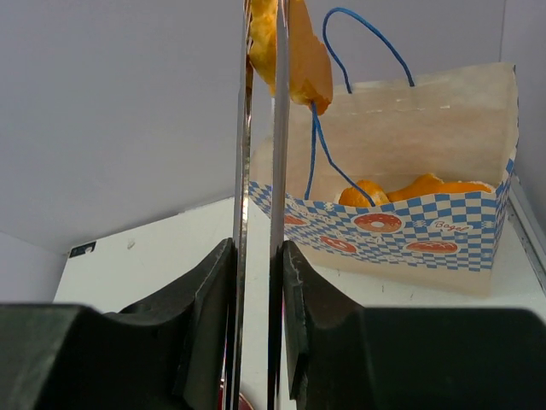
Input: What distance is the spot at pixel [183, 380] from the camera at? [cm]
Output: 7 centimetres
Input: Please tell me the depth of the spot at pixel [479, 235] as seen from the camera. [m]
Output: 0.32 metres
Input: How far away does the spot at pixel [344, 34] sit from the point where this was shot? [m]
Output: 0.49 metres
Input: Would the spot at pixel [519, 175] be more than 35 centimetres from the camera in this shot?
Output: Yep
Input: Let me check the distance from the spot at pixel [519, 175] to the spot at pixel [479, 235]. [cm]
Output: 31 centimetres
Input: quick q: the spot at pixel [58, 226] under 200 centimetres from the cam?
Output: Yep
